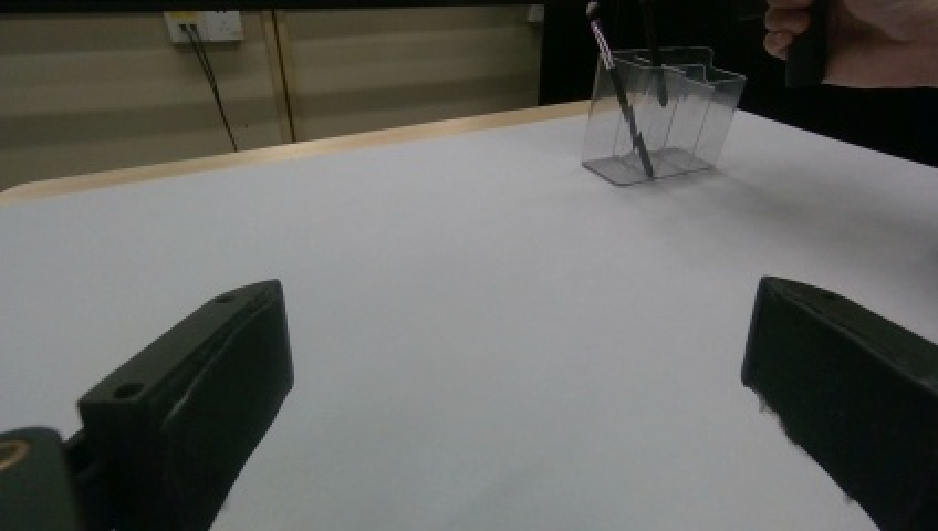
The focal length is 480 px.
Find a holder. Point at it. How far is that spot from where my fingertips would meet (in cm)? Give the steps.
Where the fingertips would meet: at (510, 297), depth ≈ 11.4 cm
Holder: at (682, 94), depth ≈ 39.1 cm
Forward = object depth − fingertip depth = 39.1 − 11.4 = 27.7 cm
Right of the fingertips ≈ 16.5 cm
Down from the fingertips ≈ -14.9 cm
Distance = √(forward² + right² + down²) = √(27.7² + 16.5² + (-14.9)²) = 35.5 cm
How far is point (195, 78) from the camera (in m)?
1.272
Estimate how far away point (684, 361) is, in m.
0.249
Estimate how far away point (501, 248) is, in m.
0.330
